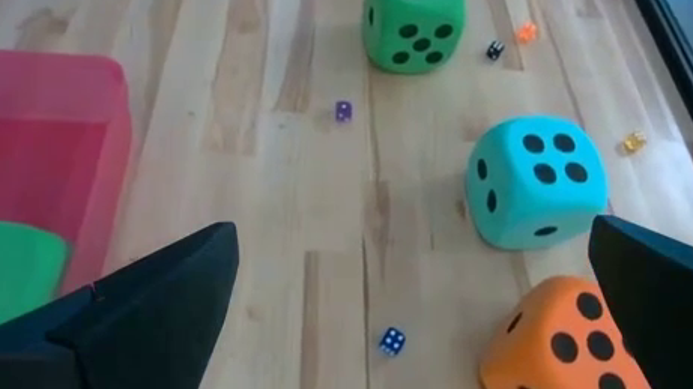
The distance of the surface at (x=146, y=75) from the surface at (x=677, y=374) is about 0.439 m.
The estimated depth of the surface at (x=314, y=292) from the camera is 0.358 m.
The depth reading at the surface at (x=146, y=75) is 0.431 m.
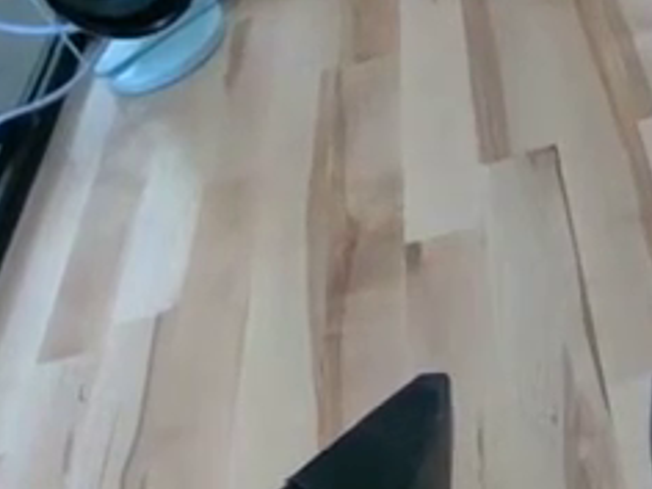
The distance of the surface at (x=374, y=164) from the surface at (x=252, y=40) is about 0.196 m.
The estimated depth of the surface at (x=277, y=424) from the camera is 0.426 m.
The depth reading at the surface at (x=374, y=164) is 0.521 m.
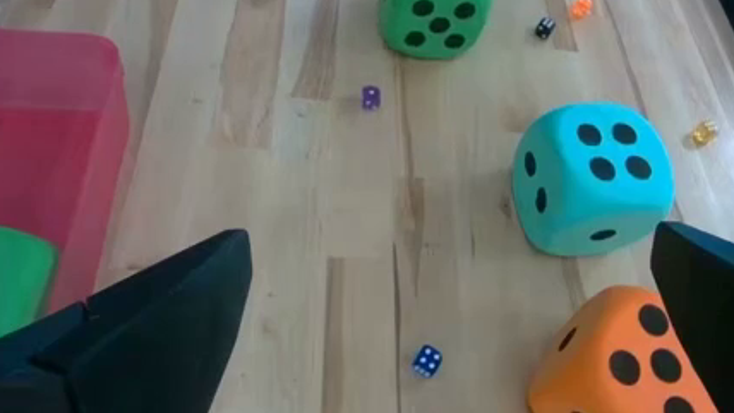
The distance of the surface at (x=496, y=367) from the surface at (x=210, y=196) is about 0.215 m.
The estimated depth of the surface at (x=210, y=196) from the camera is 0.381 m.
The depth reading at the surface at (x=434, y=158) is 0.415 m.
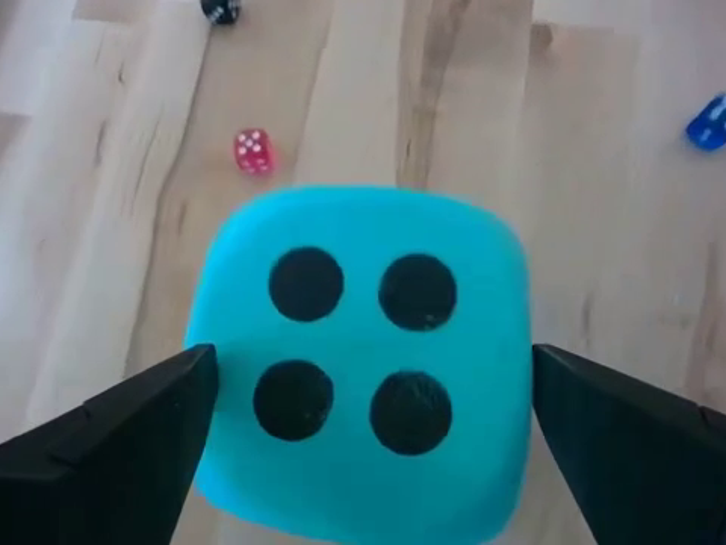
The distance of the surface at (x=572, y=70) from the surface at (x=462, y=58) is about 0.045 m.
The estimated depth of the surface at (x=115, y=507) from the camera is 0.064 m.
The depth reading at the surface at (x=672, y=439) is 0.071 m.
